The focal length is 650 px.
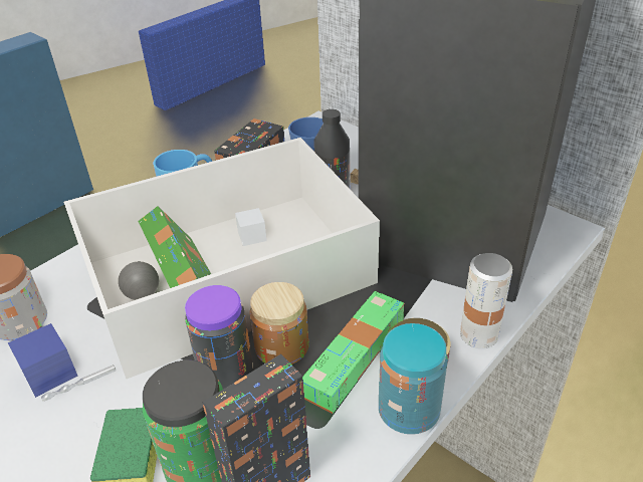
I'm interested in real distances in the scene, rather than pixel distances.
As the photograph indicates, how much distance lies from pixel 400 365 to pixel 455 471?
116.6 cm

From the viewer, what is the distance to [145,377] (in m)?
0.860

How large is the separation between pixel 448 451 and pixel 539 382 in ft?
1.590

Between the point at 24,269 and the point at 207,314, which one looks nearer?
the point at 207,314

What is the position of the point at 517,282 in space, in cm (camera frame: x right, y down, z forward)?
(28.3, 6.0, 91.8)

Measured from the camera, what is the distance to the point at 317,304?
948 mm

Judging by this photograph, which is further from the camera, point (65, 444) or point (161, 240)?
point (161, 240)

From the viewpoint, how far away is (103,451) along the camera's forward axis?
2.407 ft

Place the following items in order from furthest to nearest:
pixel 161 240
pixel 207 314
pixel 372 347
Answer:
pixel 161 240 > pixel 372 347 > pixel 207 314

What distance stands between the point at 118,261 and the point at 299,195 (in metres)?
0.324

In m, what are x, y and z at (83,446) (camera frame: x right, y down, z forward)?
(-0.281, 0.244, 0.783)

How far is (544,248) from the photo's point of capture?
1.032 metres

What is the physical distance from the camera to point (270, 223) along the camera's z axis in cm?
110.0

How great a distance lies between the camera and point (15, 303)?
880 millimetres

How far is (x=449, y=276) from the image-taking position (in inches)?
37.99

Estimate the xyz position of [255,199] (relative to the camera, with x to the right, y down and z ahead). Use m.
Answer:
(-0.112, -0.071, 1.111)

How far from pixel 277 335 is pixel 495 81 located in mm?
408

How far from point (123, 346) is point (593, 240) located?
0.742 meters

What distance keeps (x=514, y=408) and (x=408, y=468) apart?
824mm

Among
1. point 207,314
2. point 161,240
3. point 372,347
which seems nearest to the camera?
point 207,314

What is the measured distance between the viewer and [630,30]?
35.61 inches

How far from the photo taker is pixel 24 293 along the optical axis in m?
0.886
